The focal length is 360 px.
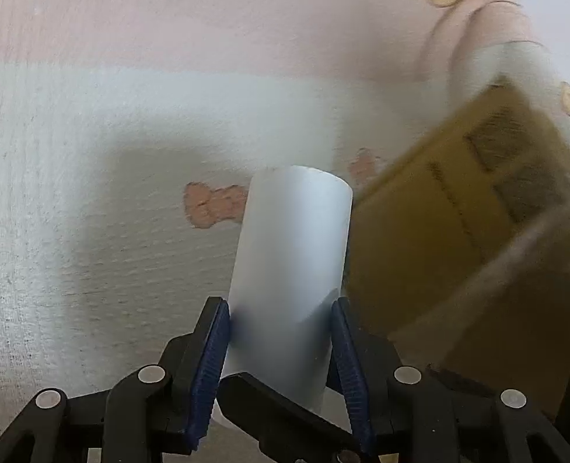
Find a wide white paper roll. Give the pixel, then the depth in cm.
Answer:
(294, 248), 11.8 cm

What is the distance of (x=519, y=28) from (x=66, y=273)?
60.9 centimetres

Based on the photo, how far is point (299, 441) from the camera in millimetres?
90

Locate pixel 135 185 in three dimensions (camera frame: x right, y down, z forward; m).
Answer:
(-0.104, -0.031, 0.233)

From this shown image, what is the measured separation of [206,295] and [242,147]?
0.450ft

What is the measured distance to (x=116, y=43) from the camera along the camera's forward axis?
0.846 ft

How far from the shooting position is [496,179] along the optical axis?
18.5cm

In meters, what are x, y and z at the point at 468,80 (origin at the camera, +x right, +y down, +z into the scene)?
(0.277, -0.225, 0.456)

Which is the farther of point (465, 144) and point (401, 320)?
point (401, 320)

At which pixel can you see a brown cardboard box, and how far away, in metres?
(469, 224), 0.202 metres

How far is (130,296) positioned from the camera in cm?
20.2

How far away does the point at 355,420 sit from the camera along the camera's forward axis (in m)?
0.073

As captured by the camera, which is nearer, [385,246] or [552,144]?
[552,144]

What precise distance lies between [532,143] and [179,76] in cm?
28.4

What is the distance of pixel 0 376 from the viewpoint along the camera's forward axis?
136mm

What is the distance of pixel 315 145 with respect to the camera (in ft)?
1.176

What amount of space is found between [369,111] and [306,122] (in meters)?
0.124

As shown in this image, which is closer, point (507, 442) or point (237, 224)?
point (507, 442)

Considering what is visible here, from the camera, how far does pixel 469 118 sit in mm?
195
